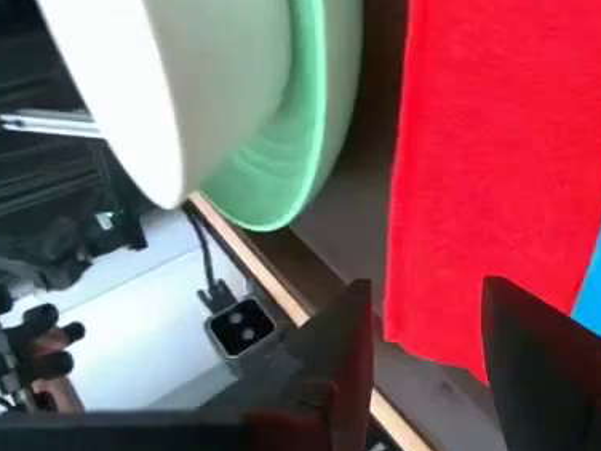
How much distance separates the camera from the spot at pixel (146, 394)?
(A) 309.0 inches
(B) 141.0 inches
B

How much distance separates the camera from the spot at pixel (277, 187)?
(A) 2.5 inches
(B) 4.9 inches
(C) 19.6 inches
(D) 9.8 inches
D

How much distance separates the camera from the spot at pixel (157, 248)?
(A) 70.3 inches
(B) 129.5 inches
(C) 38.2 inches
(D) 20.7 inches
B

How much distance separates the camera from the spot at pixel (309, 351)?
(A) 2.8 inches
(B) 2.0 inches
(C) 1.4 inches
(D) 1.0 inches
A

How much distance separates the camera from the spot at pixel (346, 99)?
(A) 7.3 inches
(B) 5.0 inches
A

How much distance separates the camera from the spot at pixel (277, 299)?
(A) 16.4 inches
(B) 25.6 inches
A

